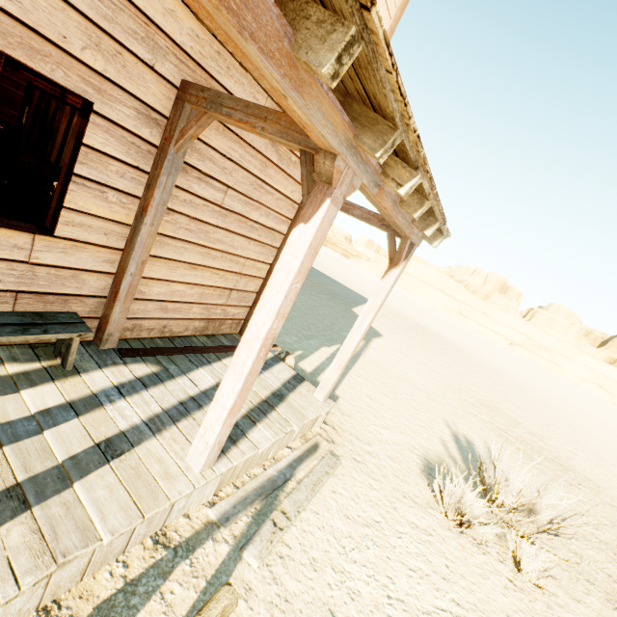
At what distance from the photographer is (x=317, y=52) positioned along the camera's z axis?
120 cm

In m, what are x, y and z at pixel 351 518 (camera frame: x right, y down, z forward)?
(0.48, 2.35, 3.46)

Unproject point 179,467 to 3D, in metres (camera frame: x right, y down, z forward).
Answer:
(-1.04, 1.29, 2.50)

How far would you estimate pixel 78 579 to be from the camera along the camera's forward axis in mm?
1912

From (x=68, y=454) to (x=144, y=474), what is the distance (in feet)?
1.72

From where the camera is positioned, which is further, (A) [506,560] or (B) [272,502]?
(A) [506,560]

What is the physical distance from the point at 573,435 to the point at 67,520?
19124 mm

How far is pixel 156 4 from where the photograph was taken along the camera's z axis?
2.39 m

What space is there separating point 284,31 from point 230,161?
8.60 feet

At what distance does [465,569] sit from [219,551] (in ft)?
9.71

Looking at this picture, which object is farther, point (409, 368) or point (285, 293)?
point (409, 368)

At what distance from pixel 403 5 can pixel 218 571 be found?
7023 millimetres

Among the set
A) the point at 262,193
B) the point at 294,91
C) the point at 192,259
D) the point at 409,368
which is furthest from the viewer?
the point at 409,368

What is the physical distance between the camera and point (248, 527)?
278cm

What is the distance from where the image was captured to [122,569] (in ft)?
6.88

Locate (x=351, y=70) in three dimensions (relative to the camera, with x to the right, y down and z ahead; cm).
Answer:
(21, -118, 153)

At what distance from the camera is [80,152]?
249 centimetres

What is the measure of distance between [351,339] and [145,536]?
311cm

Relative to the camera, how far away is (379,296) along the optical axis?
4.30m

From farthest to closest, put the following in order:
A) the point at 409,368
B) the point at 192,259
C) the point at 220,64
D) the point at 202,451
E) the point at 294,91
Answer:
1. the point at 409,368
2. the point at 192,259
3. the point at 220,64
4. the point at 202,451
5. the point at 294,91

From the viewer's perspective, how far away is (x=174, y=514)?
2484 mm

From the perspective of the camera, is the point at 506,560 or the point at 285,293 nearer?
the point at 285,293

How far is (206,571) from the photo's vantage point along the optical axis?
7.61 feet
